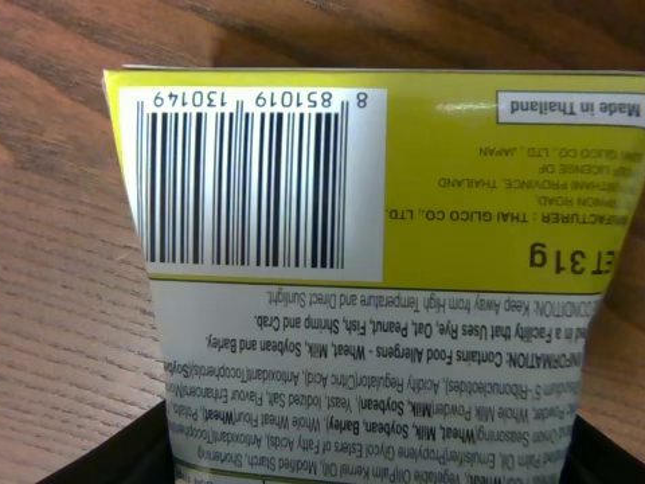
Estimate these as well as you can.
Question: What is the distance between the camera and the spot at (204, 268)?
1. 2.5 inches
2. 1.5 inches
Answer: 1

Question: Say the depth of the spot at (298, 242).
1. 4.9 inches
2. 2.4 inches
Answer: 2

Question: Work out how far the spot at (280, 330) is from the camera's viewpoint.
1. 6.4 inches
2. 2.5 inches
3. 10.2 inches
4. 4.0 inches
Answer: 2

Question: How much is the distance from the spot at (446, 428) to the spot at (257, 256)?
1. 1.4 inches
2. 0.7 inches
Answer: 1

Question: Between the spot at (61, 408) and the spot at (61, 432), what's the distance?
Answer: 0.3 inches.

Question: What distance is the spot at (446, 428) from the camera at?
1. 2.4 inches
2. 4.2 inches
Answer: 1

